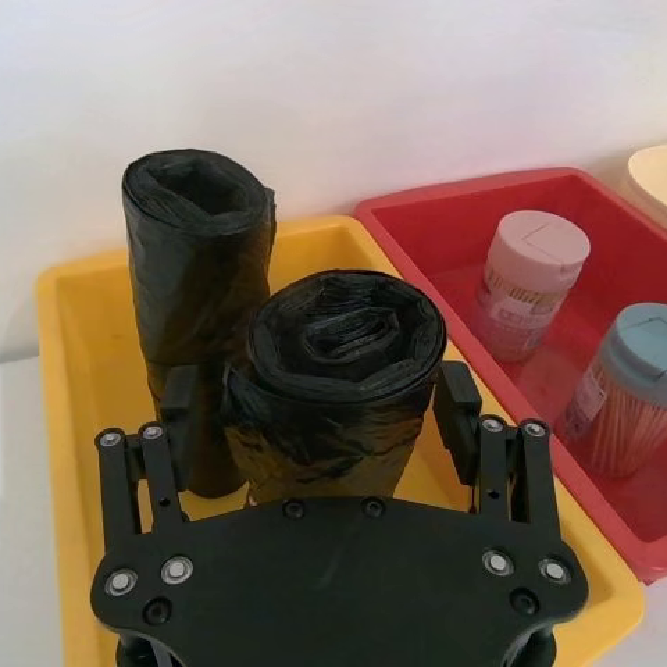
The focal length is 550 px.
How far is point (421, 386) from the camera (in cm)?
14.0
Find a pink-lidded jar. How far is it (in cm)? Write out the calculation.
Pixel: (537, 256)
Opposite edges: (485, 267), (562, 303)
Size in pixels = sqrt((562 - 485)^2 + (303 - 267)^2) = 85 px
True size: about 4.9 cm
Depth = focal length * true size / size in pixels = 550 * 4.9 / 85 = 31.7 cm
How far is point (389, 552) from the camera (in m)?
0.11
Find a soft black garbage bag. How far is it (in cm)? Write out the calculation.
Pixel: (327, 399)
Opposite edges: (227, 386), (432, 386)
Size in pixels = 432 - 227 = 205 px
True size: about 5.4 cm
Depth = focal length * true size / size in pixels = 550 * 5.4 / 205 = 14.5 cm
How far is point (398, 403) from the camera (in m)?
0.14
